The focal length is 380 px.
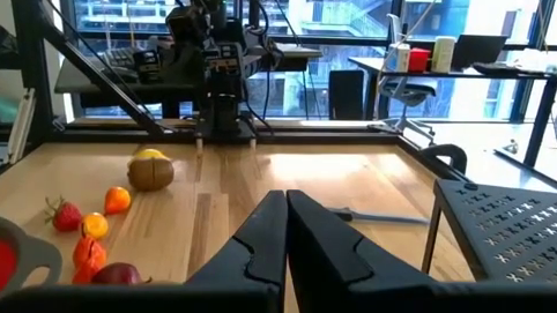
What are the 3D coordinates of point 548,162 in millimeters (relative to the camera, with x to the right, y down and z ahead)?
(2260, 44, 3271)

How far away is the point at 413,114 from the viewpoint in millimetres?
3968

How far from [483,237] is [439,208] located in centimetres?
7.1

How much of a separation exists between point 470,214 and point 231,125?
56.3 centimetres

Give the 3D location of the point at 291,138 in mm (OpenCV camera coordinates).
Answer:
(27, -40, 788)

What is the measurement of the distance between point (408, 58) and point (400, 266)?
250.2 centimetres

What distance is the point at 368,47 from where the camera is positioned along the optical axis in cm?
377.7

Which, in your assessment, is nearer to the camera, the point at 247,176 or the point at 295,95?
the point at 247,176

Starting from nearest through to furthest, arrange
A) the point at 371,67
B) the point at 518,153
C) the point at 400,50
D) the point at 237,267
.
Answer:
the point at 237,267 → the point at 400,50 → the point at 371,67 → the point at 518,153

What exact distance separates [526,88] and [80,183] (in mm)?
4504

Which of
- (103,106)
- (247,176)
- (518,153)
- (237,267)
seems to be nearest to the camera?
(237,267)

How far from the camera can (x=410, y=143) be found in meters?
0.78

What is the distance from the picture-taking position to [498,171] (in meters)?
3.06

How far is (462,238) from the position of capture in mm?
234

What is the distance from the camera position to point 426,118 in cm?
398.8

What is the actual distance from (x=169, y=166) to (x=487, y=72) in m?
2.50

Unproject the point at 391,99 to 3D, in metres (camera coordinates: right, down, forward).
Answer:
(1.079, -0.550, 3.655)

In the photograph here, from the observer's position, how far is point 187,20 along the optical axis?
569mm

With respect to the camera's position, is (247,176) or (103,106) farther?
(103,106)

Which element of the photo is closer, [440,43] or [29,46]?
[29,46]

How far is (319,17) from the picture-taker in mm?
3636

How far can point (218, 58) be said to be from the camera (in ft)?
1.90

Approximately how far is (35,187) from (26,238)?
0.30m
